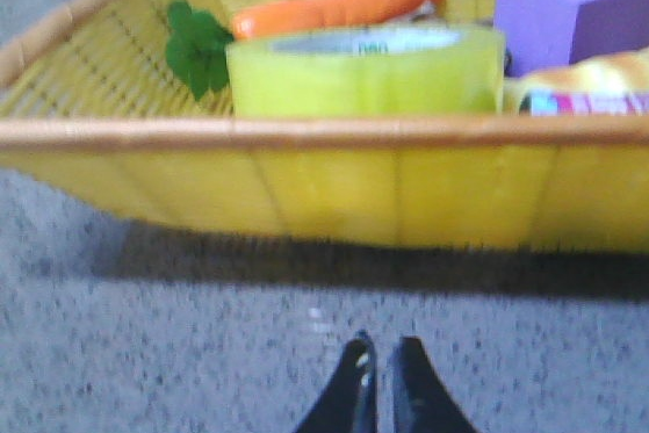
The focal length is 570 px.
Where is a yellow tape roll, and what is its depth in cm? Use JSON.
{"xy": [432, 69], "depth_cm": 19.4}
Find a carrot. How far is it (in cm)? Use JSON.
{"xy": [383, 1], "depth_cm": 36.1}
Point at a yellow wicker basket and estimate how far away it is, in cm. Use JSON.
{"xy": [99, 121], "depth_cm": 17.1}
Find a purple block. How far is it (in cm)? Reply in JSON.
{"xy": [565, 11], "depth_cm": 27.8}
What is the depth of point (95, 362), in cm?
18.7
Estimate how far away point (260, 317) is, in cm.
20.1
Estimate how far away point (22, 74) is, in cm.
23.1
